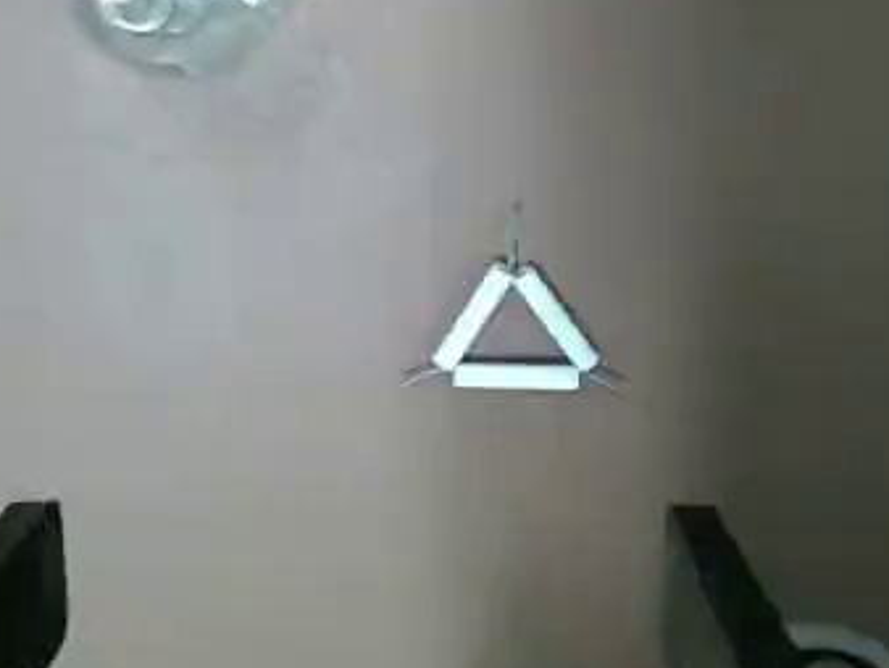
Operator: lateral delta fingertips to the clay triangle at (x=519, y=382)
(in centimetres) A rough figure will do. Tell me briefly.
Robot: Taken left-right from the claw, the clay triangle at (x=519, y=382) is located 5 centimetres right.
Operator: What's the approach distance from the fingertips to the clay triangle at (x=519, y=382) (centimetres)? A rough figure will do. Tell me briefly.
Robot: The approach-axis offset between the TCP and the clay triangle at (x=519, y=382) is 30 centimetres.
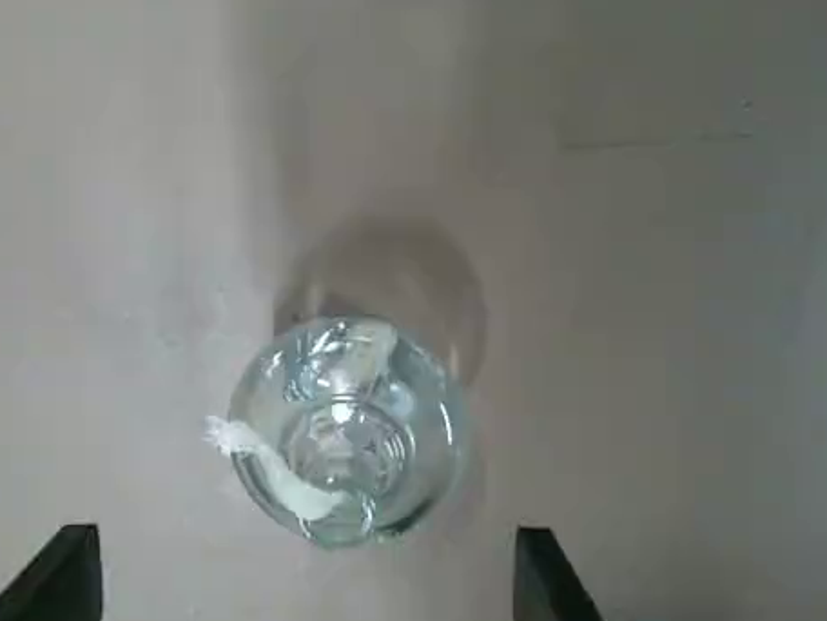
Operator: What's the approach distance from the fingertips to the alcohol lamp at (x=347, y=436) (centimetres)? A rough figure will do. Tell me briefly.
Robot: The approach-axis offset between the TCP and the alcohol lamp at (x=347, y=436) is 5 centimetres.
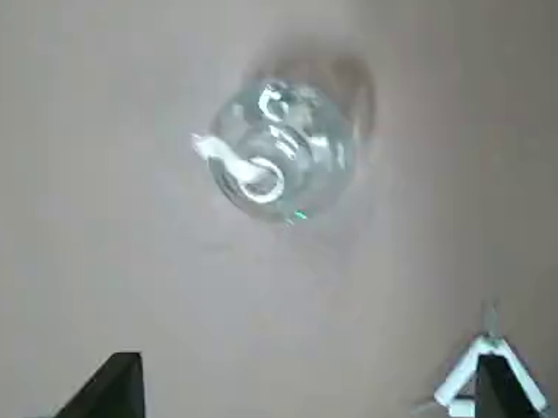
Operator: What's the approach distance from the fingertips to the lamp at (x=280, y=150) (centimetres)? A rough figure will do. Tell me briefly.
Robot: The approach-axis offset between the TCP and the lamp at (x=280, y=150) is 13 centimetres.
